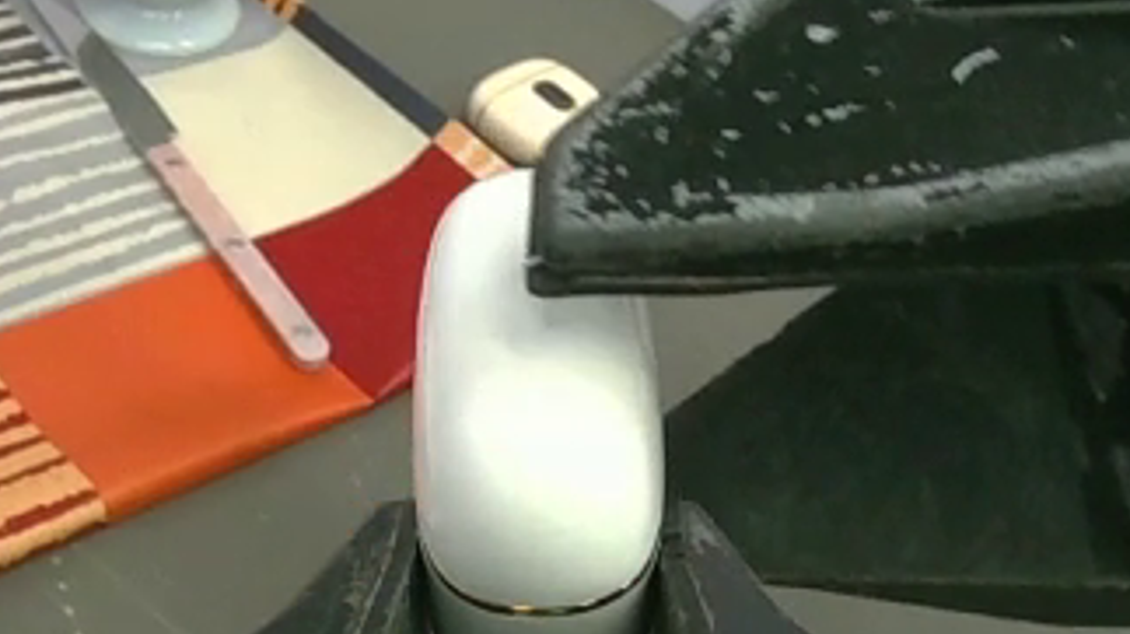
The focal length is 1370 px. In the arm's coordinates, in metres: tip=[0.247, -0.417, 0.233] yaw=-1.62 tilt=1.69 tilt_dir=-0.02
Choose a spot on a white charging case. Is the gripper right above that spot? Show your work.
White charging case: at (533, 387)
Going straight down, the gripper lands at: (541, 539)
Error right in the picture ≈ -0.007 m
Error up in the picture ≈ -0.012 m (measured in the arm's xy plane; from this camera angle, the point appears above the landing spot)
Picture right, in the arm's axes = (cos(yaw), sin(yaw)) = (cos(-1.62), sin(-1.62)) = (-0.049, -0.999)
Picture up, in the arm's axes = (-sin(yaw), cos(yaw)) = (0.999, -0.049)
Move = error right × picture right + error up × picture up = -0.007 × (-0.049, -0.999) + (-0.012) × (0.999, -0.049) = (-0.012, 0.008) m
Target = tip + move = (0.247, -0.417) + (-0.012, 0.008) = (0.235, -0.409) m
Length of the move = √((-0.012)² + 0.008²) = 0.014 m
Lined up (within 0.02 m)? 0.014 < 0.02, so yes
